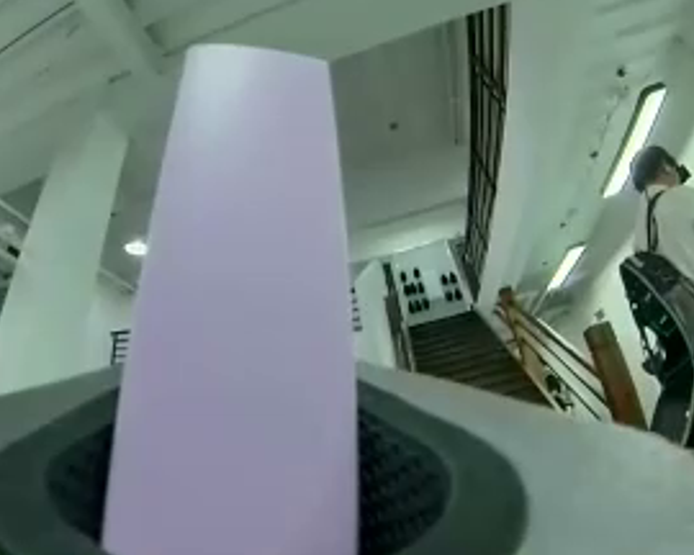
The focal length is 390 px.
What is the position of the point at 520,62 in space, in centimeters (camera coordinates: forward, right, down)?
(222.9, 118.3, -128.8)

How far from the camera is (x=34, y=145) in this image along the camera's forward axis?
1623mm

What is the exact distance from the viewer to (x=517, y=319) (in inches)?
172.59

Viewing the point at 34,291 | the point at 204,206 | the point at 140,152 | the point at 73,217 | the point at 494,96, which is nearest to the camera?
the point at 204,206

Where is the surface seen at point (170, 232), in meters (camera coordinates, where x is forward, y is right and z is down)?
(0.071, -0.034, -0.008)

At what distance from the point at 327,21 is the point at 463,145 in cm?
642.7

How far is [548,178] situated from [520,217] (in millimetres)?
530

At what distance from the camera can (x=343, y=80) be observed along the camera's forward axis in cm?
541.3

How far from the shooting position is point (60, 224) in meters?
1.230

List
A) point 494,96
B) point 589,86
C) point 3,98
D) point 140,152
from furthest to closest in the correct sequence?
1. point 140,152
2. point 494,96
3. point 589,86
4. point 3,98

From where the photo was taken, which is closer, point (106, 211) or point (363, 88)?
point (106, 211)

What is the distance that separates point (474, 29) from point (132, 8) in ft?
9.268

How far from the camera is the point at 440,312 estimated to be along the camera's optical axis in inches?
316.78

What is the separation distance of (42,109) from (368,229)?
6.603m

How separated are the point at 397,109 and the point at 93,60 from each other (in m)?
5.547

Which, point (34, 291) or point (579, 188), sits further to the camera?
point (579, 188)

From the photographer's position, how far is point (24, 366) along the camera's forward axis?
100.2 cm

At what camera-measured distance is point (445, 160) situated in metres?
7.329

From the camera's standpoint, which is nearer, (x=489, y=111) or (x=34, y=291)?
(x=34, y=291)

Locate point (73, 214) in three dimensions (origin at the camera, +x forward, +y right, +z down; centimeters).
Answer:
(130.2, -109.3, -20.5)

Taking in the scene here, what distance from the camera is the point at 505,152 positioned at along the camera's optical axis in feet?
10.470

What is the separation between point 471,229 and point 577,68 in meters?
3.948

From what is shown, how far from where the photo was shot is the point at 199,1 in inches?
53.35
